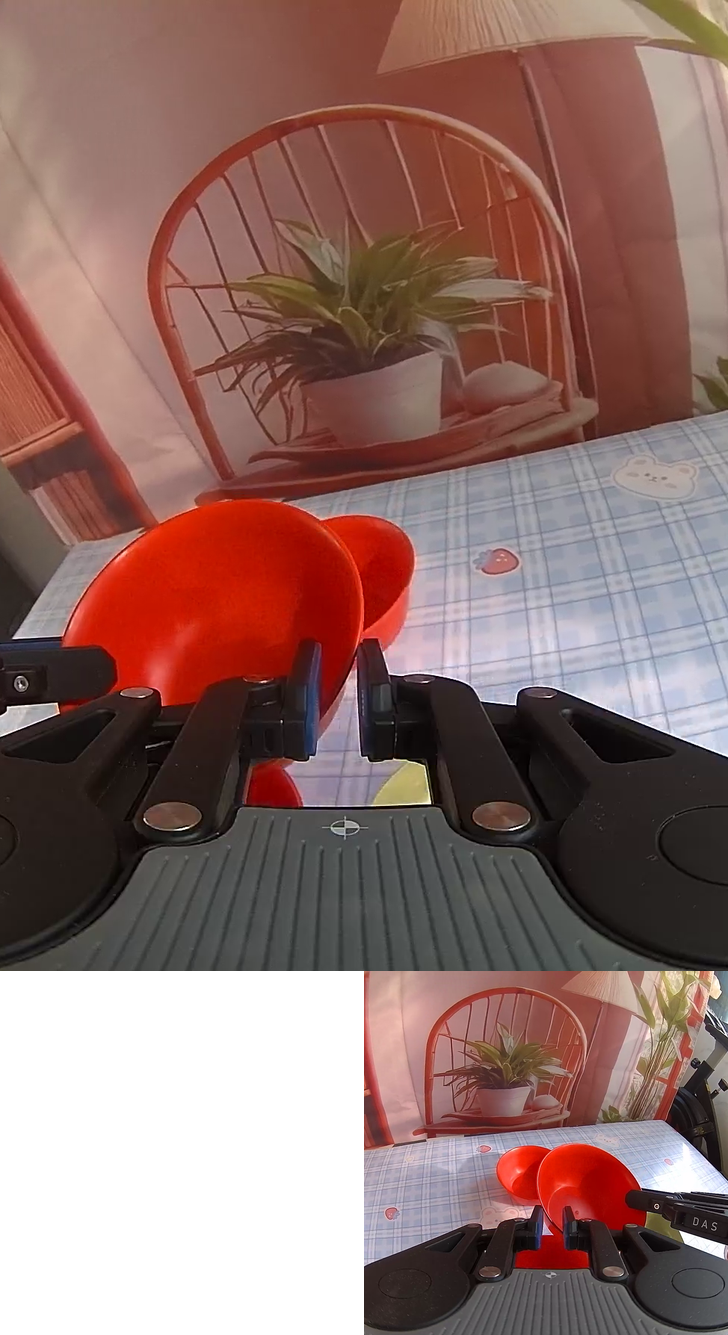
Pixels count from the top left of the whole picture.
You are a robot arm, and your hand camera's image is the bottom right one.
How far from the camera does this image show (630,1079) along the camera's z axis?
59.5 centimetres

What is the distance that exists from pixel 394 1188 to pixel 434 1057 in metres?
0.266

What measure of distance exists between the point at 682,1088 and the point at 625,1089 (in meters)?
0.394

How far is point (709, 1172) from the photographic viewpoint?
455 millimetres

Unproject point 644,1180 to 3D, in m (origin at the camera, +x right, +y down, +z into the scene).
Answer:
(0.197, 0.055, 0.392)

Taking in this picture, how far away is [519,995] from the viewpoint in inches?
12.99

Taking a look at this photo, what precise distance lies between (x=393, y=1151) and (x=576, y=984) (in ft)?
1.721

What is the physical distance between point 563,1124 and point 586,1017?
327mm

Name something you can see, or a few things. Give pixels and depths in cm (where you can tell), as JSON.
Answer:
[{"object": "printed backdrop", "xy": [505, 1054], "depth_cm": 41.7}, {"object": "smaller red bowl", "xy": [519, 1175], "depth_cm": 34.5}, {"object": "blue plaid cloth", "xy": [424, 1183], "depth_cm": 30.9}, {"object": "exercise bike", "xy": [709, 1096], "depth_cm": 64.8}, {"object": "large red bowl", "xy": [583, 1183]}]

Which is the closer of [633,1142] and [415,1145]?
[415,1145]

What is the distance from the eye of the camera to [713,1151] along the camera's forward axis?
0.672 metres

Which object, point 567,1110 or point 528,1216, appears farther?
point 567,1110

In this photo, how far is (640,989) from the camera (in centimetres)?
37.7

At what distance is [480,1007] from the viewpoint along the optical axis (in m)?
0.323

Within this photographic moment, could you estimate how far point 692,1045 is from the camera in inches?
22.14

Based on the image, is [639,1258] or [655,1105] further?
[655,1105]

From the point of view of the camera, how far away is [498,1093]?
473 millimetres

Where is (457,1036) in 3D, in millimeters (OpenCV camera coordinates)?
(-177, -234, 346)
